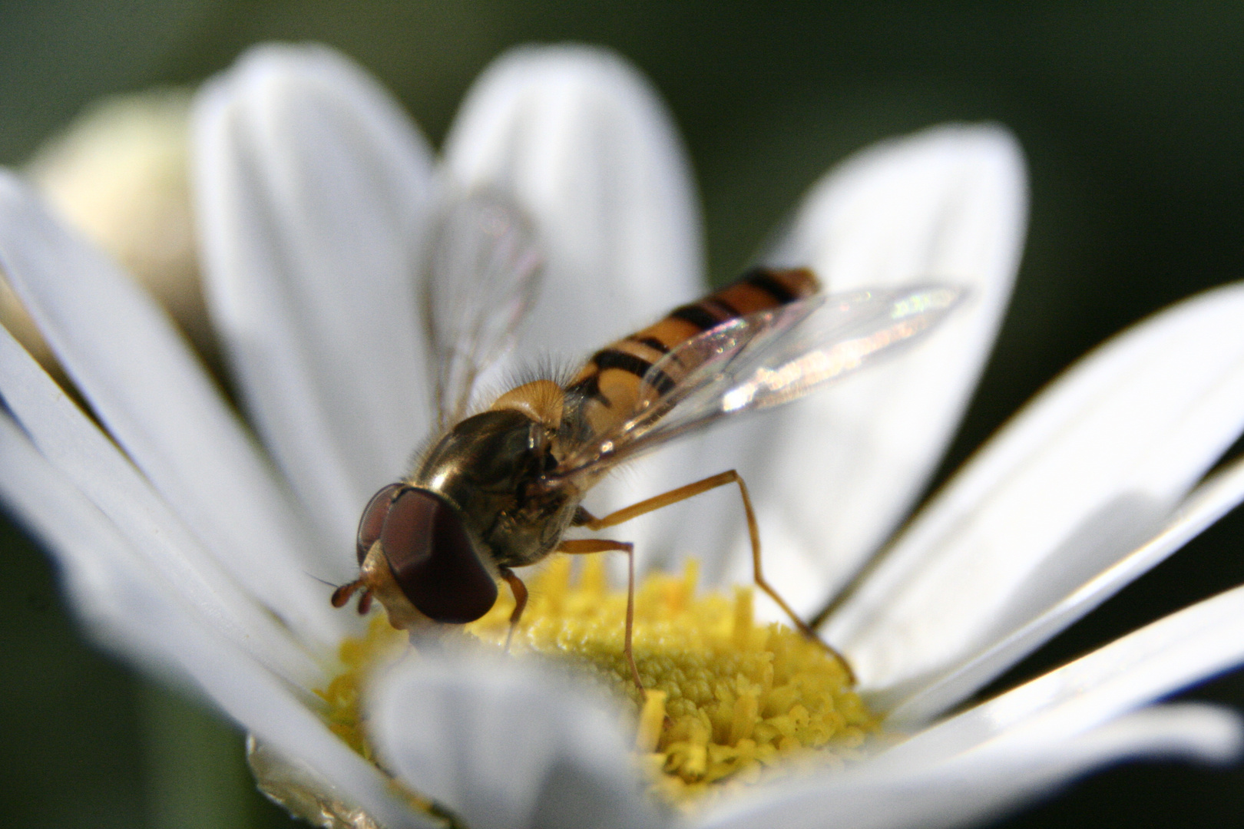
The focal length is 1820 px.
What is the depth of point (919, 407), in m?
0.037
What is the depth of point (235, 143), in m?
0.037
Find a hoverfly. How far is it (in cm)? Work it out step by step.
Location: (586, 417)
Endpoints: (332, 596), (949, 287)
Size in pixels = √((949 - 332)² + (596 - 287)²) = 690 px
Actual size ≈ 1.1 cm
Depth = focal length · actual size / size in pixels = 1820 · 1.1 / 690 = 2.9 cm
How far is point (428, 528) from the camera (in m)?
0.027
